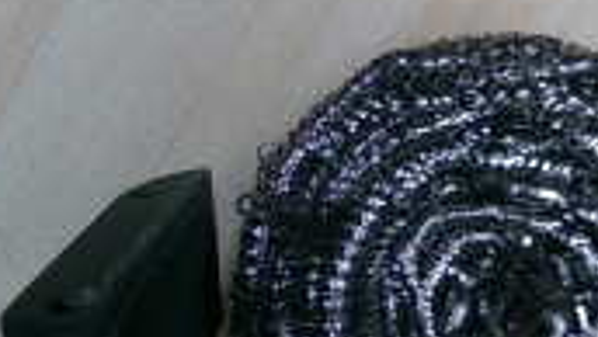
nearer the camera, the spot at pixel x=234, y=78 or the spot at pixel x=551, y=147: the spot at pixel x=551, y=147
distance from camera to the spot at pixel x=488, y=307: 7.4 centimetres
lens-to-spot at pixel x=596, y=293 distance: 7.3 centimetres
farther of the spot at pixel x=151, y=109 and the spot at pixel x=474, y=224: the spot at pixel x=151, y=109
camera depth of the spot at pixel x=498, y=1: 11.5 centimetres
